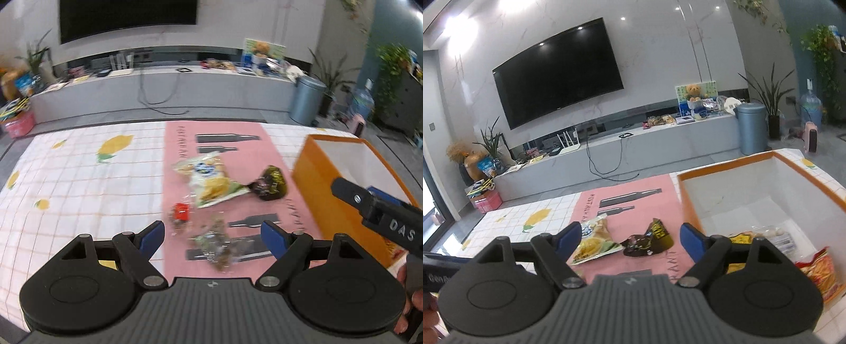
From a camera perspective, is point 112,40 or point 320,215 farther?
point 112,40

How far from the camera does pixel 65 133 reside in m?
0.496

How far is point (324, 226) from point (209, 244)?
0.213m

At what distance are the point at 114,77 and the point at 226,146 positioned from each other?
1.283 metres

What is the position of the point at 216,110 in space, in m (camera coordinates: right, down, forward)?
(0.035, -0.525, 1.514)

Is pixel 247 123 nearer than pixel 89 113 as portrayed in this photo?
Yes

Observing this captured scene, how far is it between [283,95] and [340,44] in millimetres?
992

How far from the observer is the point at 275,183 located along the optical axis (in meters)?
0.372

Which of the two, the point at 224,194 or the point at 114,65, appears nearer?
the point at 224,194

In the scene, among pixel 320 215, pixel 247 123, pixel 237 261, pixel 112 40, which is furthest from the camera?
pixel 112 40

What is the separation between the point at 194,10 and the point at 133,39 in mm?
555

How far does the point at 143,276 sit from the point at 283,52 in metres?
1.935

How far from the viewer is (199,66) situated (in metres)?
1.469

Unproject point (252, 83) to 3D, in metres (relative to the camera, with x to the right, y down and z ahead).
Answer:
(0.322, -0.742, 1.426)

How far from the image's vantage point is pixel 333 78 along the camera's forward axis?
1.465 meters

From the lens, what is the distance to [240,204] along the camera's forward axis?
0.361 meters

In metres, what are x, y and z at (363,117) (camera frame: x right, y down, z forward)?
(1.773, -0.695, 1.720)

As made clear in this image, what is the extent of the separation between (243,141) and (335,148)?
238mm

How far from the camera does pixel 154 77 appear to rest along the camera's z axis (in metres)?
1.303

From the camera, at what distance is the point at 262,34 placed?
1349 mm

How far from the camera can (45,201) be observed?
1.028ft

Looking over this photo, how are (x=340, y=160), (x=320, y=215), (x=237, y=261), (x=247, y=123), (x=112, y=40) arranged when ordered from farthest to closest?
(x=112, y=40) → (x=247, y=123) → (x=340, y=160) → (x=320, y=215) → (x=237, y=261)

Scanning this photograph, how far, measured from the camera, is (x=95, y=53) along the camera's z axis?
1.249m
